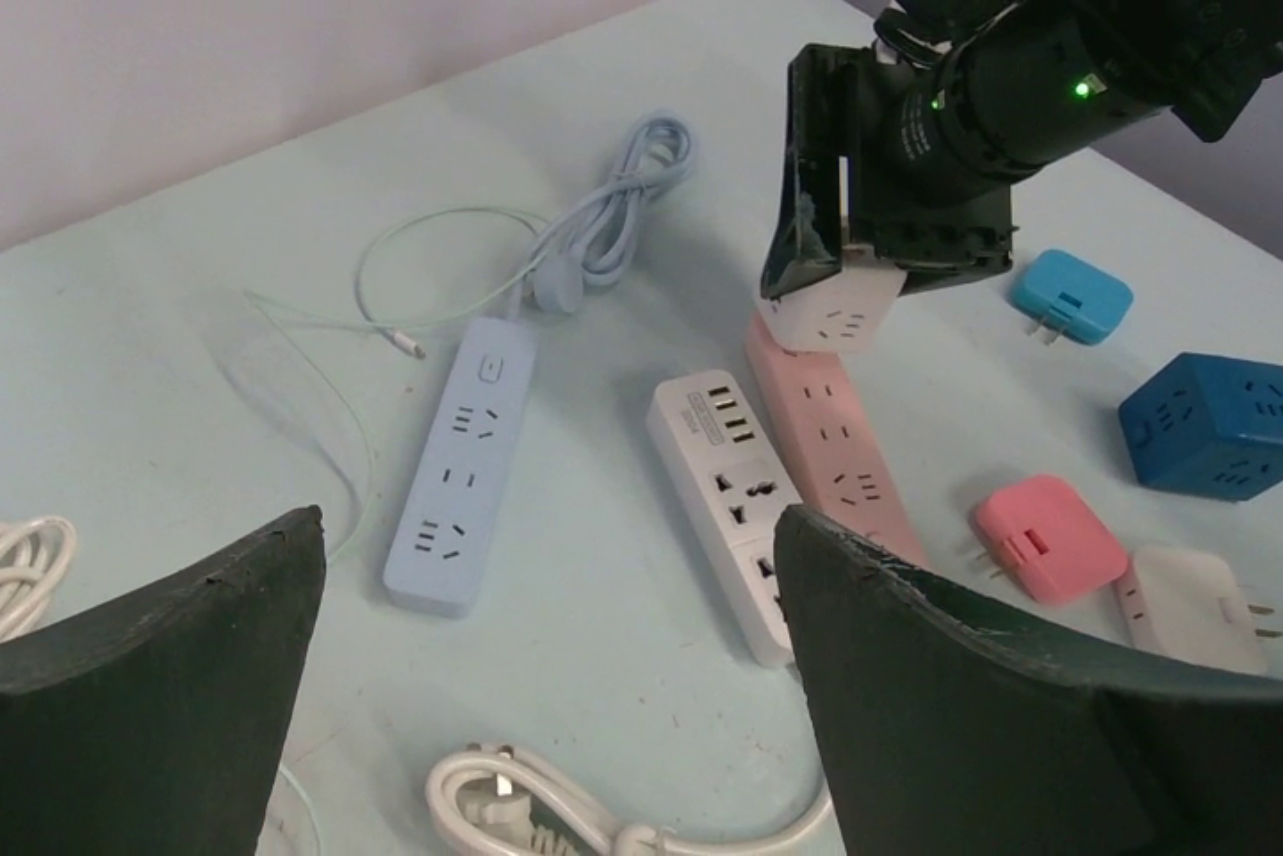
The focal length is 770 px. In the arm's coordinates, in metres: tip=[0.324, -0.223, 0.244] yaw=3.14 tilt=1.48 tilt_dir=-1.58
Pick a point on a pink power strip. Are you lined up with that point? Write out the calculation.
Pink power strip: pixel (847, 457)
Where the gripper would land if lowered vertically: (529, 762)
Gap right in the image ≈ 0.169 m
Gap up in the image ≈ 0.153 m
Image right, in the arm's axes = (cos(yaw), sin(yaw)) = (cos(3.14), sin(3.14)) = (-1.000, 0.002)
Image up, in the arm's axes = (-sin(yaw), cos(yaw)) = (-0.002, -1.000)
Move = gap right * image right + gap up * image up = 0.169 * (-1.000, 0.002) + 0.153 * (-0.002, -1.000) = (-0.169, -0.153) m
Target = tip + move = (0.324, -0.223) + (-0.169, -0.153) = (0.155, -0.376) m
Distance to move = sqrt((-0.169)^2 + (-0.153)^2) = 0.228 m
Lined up (within 0.02 m)? 0.228 >= 0.02, so no
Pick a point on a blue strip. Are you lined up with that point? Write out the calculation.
Blue strip: pixel (458, 468)
Where the gripper would land if lowered vertically: (529, 762)
Gap right in the image ≈ -0.039 m
Gap up in the image ≈ 0.141 m
Image right, in the arm's axes = (cos(yaw), sin(yaw)) = (cos(3.14), sin(3.14)) = (-1.000, 0.002)
Image up, in the arm's axes = (-sin(yaw), cos(yaw)) = (-0.002, -1.000)
Move = gap right * image right + gap up * image up = -0.039 * (-1.000, 0.002) + 0.141 * (-0.002, -1.000) = (0.039, -0.141) m
Target = tip + move = (0.324, -0.223) + (0.039, -0.141) = (0.363, -0.364) m
Distance to move = sqrt(0.039^2 + (-0.141)^2) = 0.146 m
Lined up (within 0.02 m)? 0.146 >= 0.02, so no
